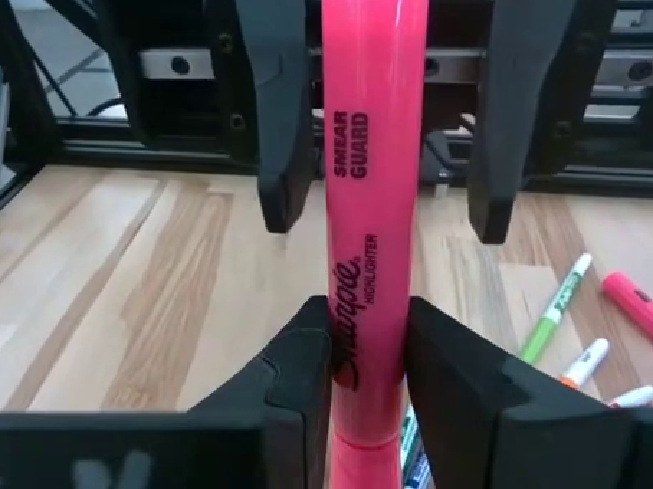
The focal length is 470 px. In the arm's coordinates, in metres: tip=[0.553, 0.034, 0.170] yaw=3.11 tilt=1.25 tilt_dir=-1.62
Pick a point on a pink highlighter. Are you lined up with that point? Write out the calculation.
Pink highlighter: pixel (373, 12)
Where the gripper would land, going straight down: (367, 311)
Offset right in the image ≈ -0.006 m
Offset up in the image ≈ 0.005 m
Image right, in the arm's axes = (cos(yaw), sin(yaw)) = (cos(3.11), sin(3.11)) = (-1.000, 0.032)
Image up, in the arm's axes = (-sin(yaw), cos(yaw)) = (-0.032, -1.000)
Move = offset right × image right + offset up × image up = -0.006 × (-1.000, 0.032) + 0.005 × (-0.032, -1.000) = (0.006, -0.005) m
New position = tip + move = (0.553, 0.034) + (0.006, -0.005) = (0.559, 0.029) m
Length of the move = √(0.006² + (-0.005)²) = 0.008 m
Lined up (within 0.02 m)? 0.008 < 0.02, so yes
